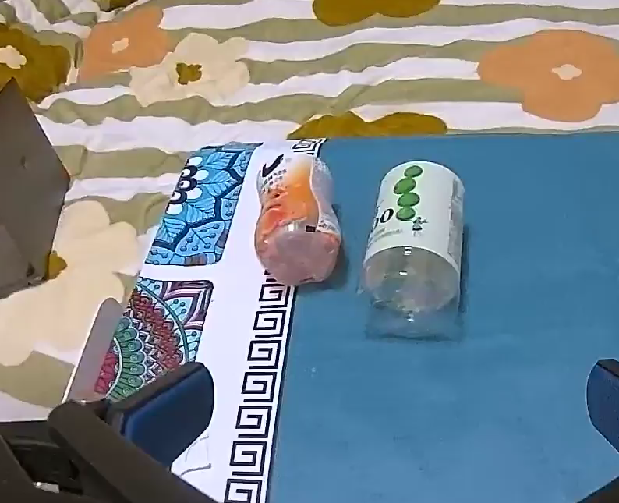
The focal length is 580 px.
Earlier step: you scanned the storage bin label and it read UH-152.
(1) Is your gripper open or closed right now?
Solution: Open
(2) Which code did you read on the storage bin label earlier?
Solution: UH-152
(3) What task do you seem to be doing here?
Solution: Probably picking up or sorting plastic containers
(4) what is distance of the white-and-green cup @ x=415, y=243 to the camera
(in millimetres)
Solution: about 344 millimetres
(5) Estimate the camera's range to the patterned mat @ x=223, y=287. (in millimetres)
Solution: about 434 millimetres
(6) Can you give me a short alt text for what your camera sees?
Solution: Two clear plastic containers with printed labels lie on a blue patterned mat over a flowered, striped fabric.
